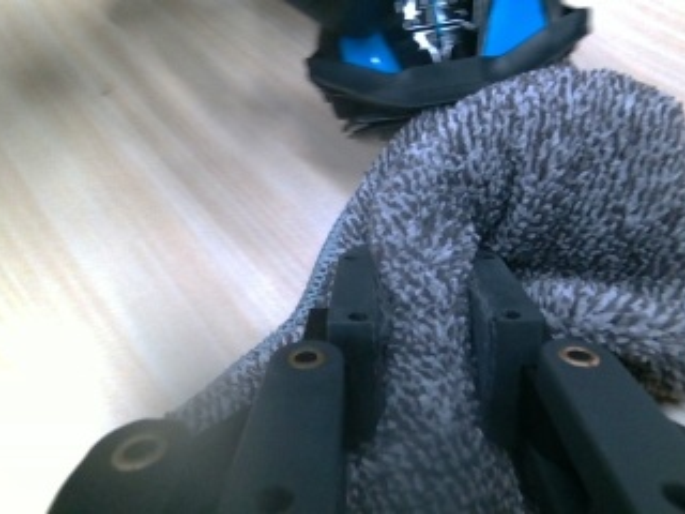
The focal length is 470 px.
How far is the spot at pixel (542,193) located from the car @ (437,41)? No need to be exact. About 5 cm.
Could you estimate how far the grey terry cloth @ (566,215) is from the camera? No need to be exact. About 9 cm.
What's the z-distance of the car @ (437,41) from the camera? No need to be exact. About 11 cm.
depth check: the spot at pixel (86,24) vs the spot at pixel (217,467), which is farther The spot at pixel (86,24).
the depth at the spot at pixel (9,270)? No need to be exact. About 16 cm.
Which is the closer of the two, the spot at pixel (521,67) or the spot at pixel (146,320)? The spot at pixel (521,67).
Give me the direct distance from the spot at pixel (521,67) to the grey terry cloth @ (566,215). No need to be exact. About 3 cm.
